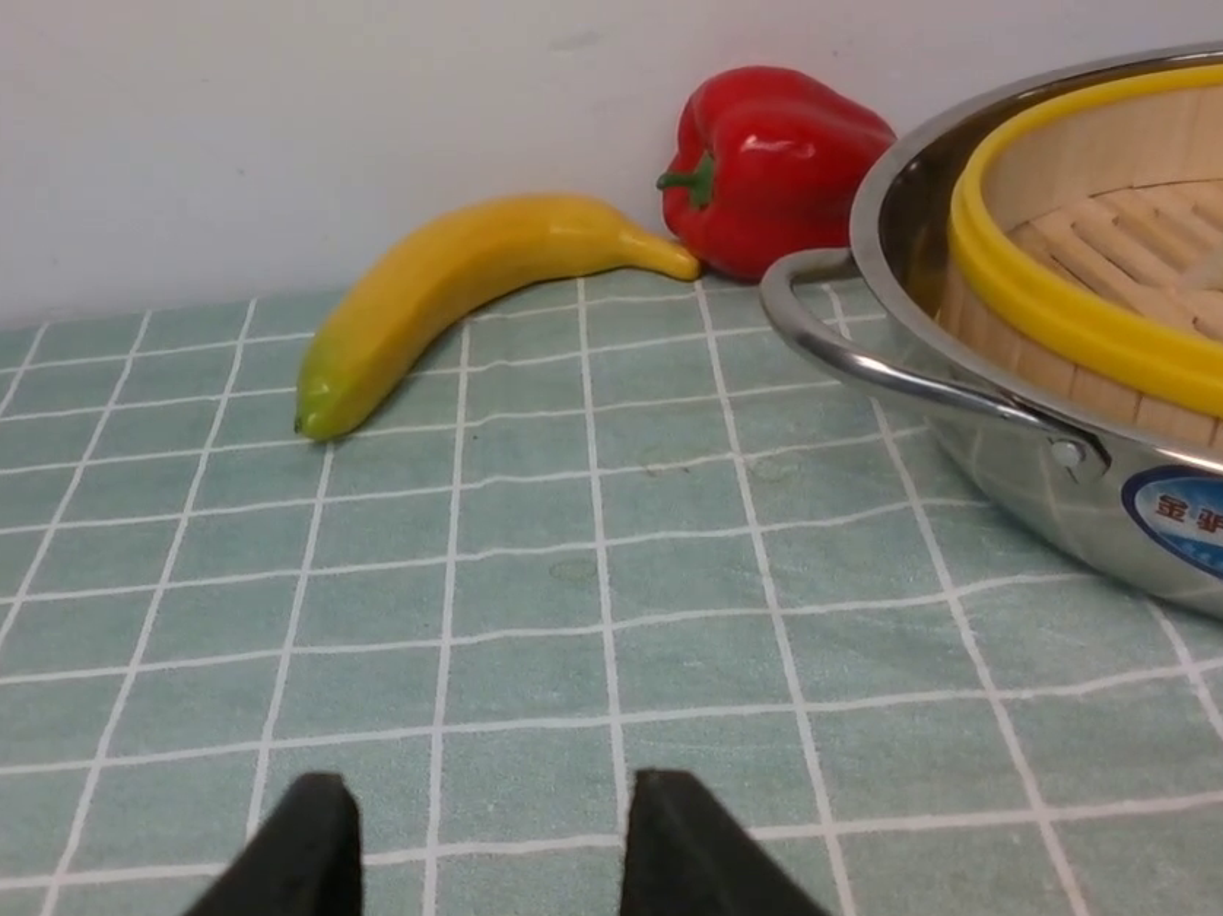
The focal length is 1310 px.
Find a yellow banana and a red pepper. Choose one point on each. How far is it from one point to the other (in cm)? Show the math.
Yellow banana: pixel (511, 242), depth: about 51.7 cm
Red pepper: pixel (784, 143), depth: about 47.2 cm
Gap across the image: about 9.9 cm
Depth gap = 51.7 - 47.2 = 4.5 cm
Distance = sqrt(gap across the image^2 + depth gap^2) = sqrt(9.9^2 + 4.5^2) = 10.9 cm
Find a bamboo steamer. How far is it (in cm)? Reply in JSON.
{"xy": [1108, 184], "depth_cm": 44.7}
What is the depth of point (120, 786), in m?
0.35
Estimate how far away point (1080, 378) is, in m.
0.32
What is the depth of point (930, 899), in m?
0.29
